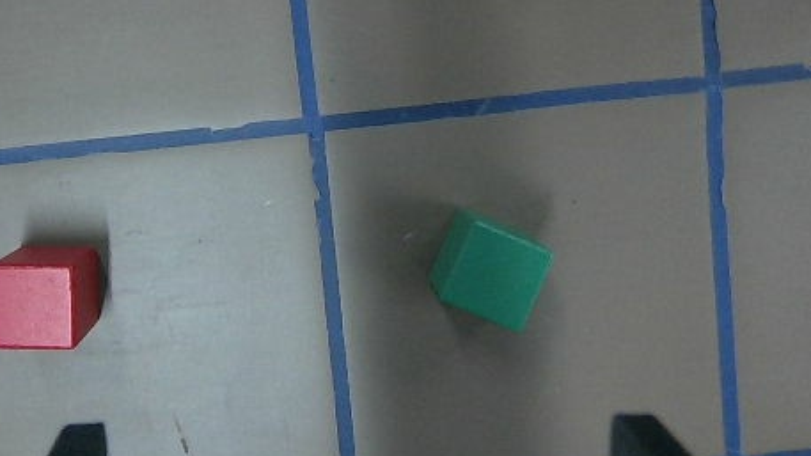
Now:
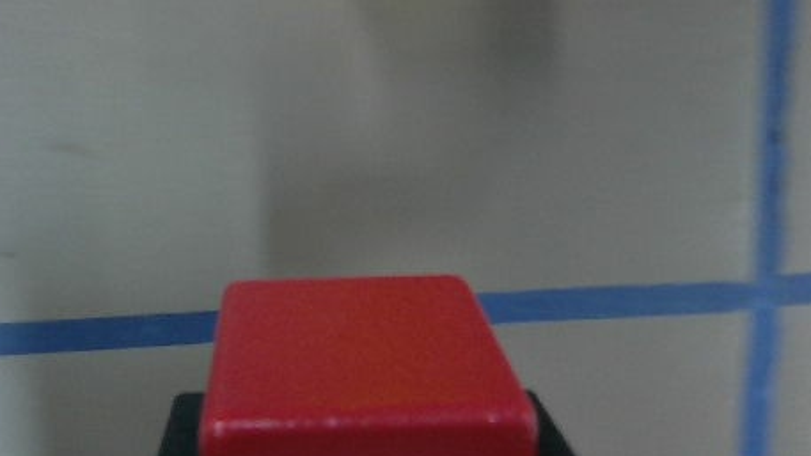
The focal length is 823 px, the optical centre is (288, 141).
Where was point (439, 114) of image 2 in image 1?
[538, 0]
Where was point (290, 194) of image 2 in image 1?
[466, 44]
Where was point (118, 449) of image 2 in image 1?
[389, 174]
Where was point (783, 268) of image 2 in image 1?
[722, 68]
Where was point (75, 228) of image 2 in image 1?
[364, 67]
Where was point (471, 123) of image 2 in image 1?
[554, 3]
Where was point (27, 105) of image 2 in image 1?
[340, 9]
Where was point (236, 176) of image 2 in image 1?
[440, 37]
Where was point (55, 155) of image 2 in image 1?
[354, 32]
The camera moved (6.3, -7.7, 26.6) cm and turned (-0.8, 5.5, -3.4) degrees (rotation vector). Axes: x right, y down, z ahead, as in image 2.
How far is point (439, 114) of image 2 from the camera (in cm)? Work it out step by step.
In image 1: (538, 0)
Lens distortion: small
Corrected for the turn = (538, 0) rotated by (0.8, -5.5, 3.4) degrees = (462, 4)
Parallax in y = 4 - 114 = -110 px
Pixels from centre = 4 - 141 = -137 px
Depth = (focal length * move down - pixels from centre * move ahead) / parallax = (823 * (-7.7) - (-137) * 26.6) / (-110) = (-6337.1 - (-3644.2)) / (-110) = -2692.9 / (-110) = 24.5 cm
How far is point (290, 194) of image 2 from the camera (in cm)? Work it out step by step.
In image 1: (466, 44)
Lens distortion: small
Corrected for the turn = (466, 44) rotated by (0.8, -5.5, 3.4) degrees = (391, 42)
Parallax in y = 42 - 194 = -152 px
Pixels from centre = 42 - 141 = -99 px
Depth = (focal length * move down - pixels from centre * move ahead) / parallax = (823 * (-7.7) - (-99) * 26.6) / (-152) = (-6337.1 - (-2633.4)) / (-152) = -3703.7 / (-152) = 24.4 cm
